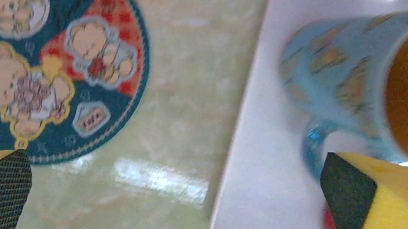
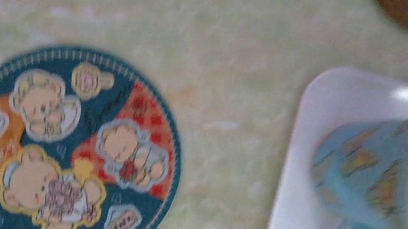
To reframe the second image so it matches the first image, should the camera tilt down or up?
down
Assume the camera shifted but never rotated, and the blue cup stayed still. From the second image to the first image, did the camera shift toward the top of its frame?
no
